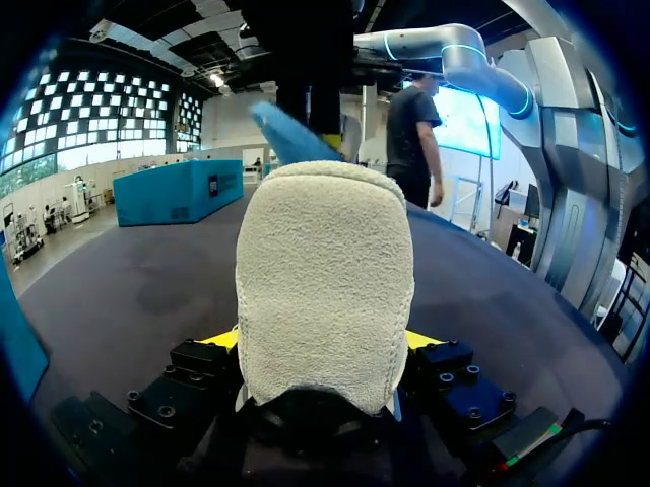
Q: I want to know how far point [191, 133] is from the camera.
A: 537.4 cm
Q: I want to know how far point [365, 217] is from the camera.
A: 6.2 cm
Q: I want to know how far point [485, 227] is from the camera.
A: 274.3 cm
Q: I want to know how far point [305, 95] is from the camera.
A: 12.7 cm
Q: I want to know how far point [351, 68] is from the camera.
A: 11.6 cm
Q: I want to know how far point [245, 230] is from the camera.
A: 6.6 cm
